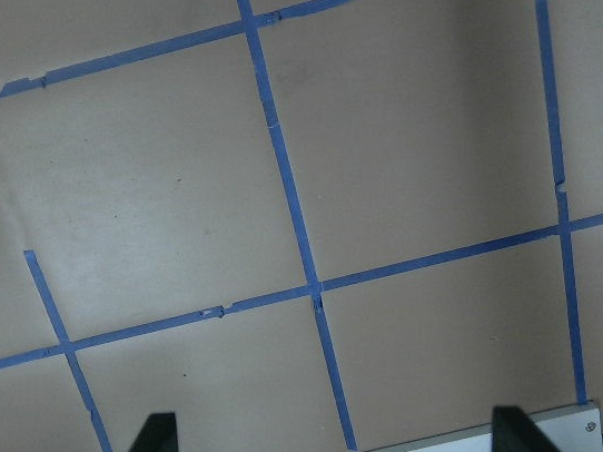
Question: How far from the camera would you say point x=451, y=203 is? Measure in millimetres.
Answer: 476mm

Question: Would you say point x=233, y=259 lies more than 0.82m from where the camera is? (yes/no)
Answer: No

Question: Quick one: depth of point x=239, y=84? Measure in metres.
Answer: 0.443m

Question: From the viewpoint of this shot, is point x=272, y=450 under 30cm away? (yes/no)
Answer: No

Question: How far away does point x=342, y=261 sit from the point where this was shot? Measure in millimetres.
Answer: 486mm

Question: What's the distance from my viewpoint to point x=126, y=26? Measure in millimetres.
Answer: 428mm

